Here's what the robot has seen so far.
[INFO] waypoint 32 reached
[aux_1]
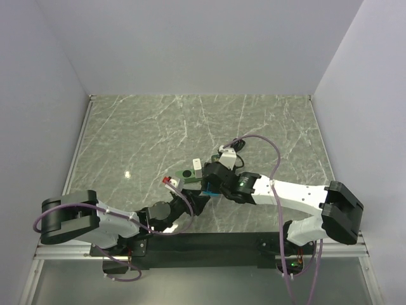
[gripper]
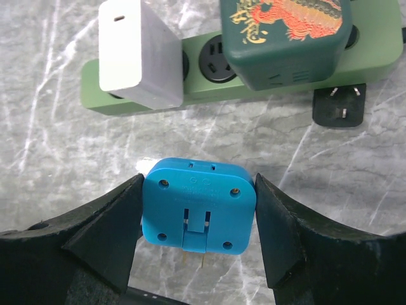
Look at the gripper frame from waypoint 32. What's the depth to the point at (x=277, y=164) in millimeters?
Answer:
approximately 218 mm
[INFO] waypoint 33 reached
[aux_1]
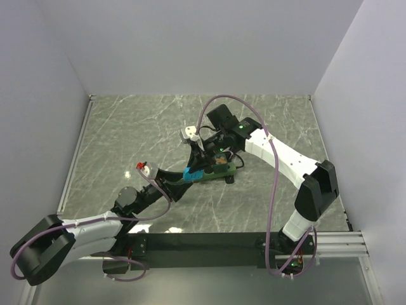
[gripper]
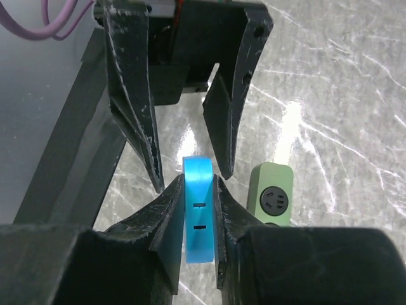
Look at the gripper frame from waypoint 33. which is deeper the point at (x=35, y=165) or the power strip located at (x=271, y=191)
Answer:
the point at (x=35, y=165)
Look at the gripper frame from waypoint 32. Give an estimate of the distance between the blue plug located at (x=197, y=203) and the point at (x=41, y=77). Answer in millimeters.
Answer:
approximately 261 mm
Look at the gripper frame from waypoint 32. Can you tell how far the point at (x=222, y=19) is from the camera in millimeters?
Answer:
approximately 122 mm
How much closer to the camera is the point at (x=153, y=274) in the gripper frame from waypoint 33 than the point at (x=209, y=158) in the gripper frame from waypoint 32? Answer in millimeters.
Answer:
185 mm
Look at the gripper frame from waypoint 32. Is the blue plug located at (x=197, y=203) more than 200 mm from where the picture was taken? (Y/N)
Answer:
N
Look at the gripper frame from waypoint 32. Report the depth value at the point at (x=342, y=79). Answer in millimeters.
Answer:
approximately 167 mm
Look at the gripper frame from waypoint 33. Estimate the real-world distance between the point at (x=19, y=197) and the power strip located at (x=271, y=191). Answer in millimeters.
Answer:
approximately 369 mm
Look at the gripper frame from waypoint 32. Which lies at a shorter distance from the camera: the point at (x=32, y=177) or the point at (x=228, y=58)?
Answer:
the point at (x=228, y=58)
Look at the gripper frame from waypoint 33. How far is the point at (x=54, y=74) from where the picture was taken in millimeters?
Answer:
approximately 413 mm
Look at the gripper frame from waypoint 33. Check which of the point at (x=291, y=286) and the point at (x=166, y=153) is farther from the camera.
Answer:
the point at (x=166, y=153)
